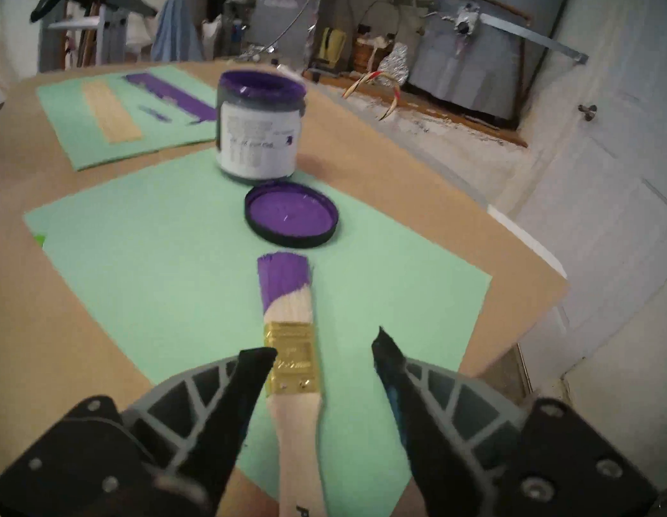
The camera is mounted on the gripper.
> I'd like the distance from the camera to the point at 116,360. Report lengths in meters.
approx. 0.131 m
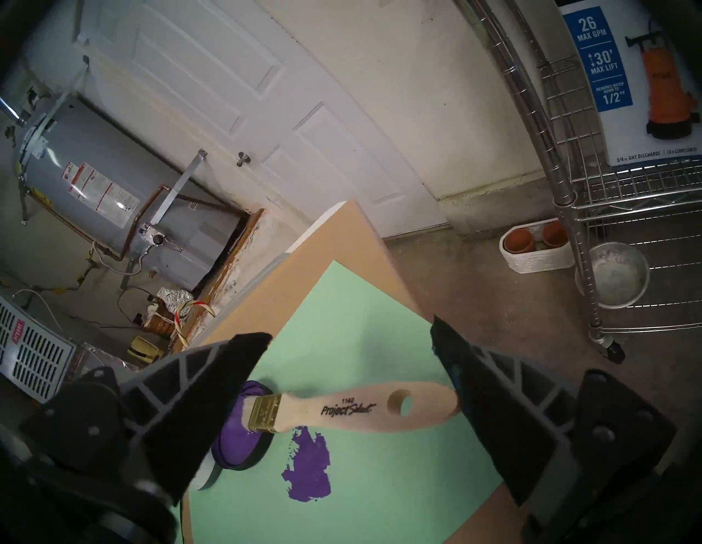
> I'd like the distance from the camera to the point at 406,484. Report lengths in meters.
approx. 0.109 m
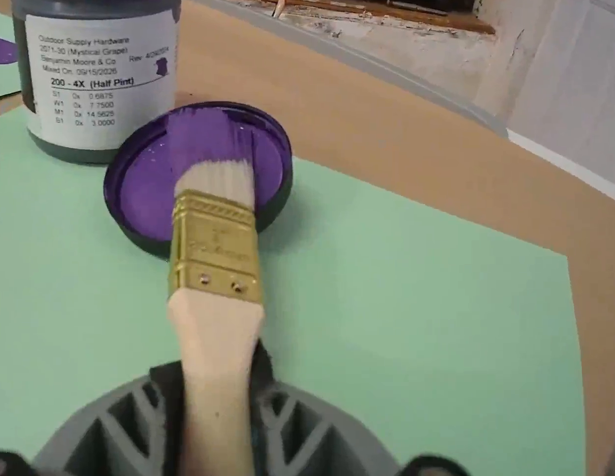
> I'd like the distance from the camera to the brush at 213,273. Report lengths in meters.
approx. 0.129 m
